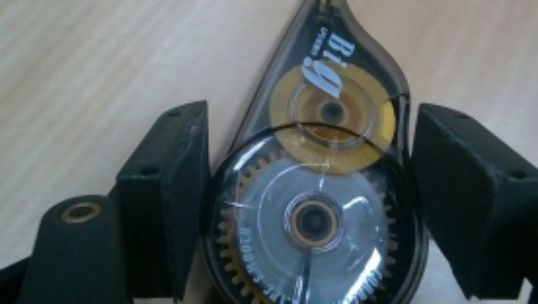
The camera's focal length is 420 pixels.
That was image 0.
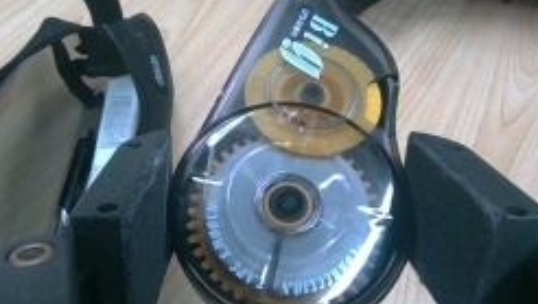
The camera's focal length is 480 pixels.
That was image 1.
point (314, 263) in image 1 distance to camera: 8.9 cm.
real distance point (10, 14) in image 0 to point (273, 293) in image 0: 11.2 cm.
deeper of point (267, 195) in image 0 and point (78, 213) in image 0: Point (267, 195) in image 0.
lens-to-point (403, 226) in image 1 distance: 9.4 cm.
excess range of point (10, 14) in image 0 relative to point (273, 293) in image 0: 4.0 cm.
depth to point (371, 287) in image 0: 8.5 cm.
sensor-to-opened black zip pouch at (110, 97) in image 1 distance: 26.4 cm.
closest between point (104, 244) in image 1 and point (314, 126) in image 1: Point (104, 244) in image 1.
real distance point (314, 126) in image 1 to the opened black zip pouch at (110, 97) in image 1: 19.6 cm.
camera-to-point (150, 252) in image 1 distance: 8.2 cm.
